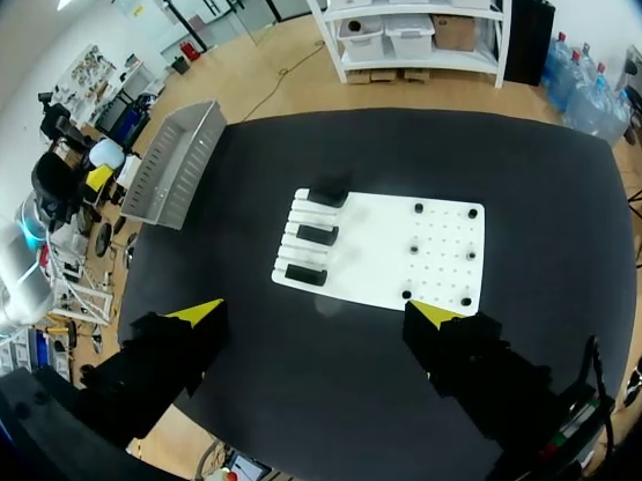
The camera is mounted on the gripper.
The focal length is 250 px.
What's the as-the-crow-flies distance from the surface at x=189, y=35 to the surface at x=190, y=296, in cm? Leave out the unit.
442.5

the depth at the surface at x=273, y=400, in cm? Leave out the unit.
31.6

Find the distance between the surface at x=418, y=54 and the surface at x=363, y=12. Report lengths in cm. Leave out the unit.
45.4

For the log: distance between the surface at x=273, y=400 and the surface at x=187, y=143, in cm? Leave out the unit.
68.0

